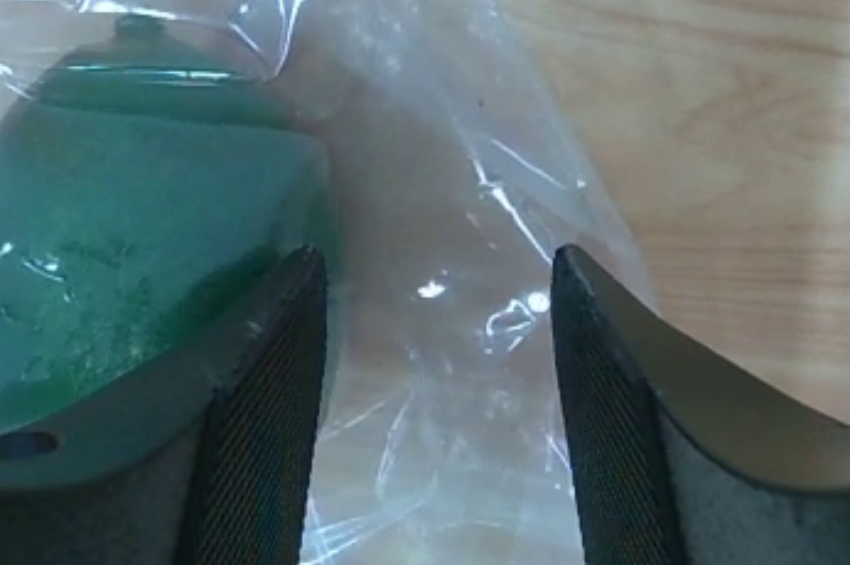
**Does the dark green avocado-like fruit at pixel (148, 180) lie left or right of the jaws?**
left

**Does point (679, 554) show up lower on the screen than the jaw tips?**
yes

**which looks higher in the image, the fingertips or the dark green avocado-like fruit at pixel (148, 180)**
the dark green avocado-like fruit at pixel (148, 180)

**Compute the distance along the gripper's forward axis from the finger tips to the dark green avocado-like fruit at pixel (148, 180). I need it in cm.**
0.9 centimeters

